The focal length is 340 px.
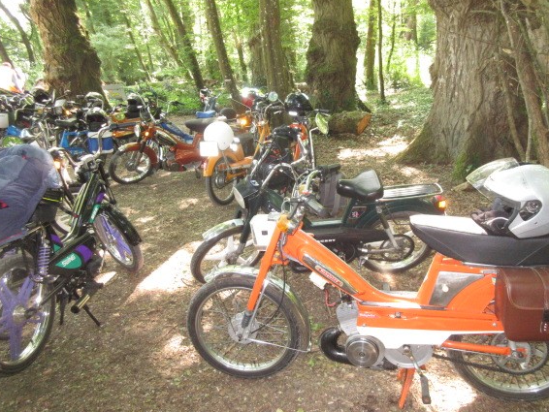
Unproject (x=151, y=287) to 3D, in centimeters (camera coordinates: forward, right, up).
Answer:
(373, -131, -87)

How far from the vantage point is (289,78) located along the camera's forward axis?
935 centimetres

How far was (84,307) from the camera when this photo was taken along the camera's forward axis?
120 inches

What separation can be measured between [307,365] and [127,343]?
1.57 meters

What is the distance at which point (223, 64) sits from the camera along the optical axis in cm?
964

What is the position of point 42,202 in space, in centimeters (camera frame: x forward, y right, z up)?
(289, -192, 3)

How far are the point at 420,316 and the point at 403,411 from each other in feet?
2.29

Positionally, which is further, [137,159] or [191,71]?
[191,71]

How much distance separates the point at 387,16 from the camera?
13568 mm

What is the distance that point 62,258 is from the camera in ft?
9.30

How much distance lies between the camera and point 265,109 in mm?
5230

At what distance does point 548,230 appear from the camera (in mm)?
1749

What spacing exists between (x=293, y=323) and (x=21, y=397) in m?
2.09

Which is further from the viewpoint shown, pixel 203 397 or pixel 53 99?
pixel 53 99

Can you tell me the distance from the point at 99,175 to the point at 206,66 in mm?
15539

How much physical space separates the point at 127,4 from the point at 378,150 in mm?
23234

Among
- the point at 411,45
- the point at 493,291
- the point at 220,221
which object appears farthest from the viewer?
the point at 411,45

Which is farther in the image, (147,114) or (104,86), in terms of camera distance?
(104,86)

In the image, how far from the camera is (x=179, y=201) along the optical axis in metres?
5.84

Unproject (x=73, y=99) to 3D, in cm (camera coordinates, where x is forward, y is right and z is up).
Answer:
(866, -505, 269)

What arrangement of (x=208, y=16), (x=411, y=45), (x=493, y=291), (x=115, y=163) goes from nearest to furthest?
(x=493, y=291), (x=115, y=163), (x=208, y=16), (x=411, y=45)

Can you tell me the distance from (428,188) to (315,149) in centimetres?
445

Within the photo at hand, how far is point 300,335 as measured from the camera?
7.72 ft
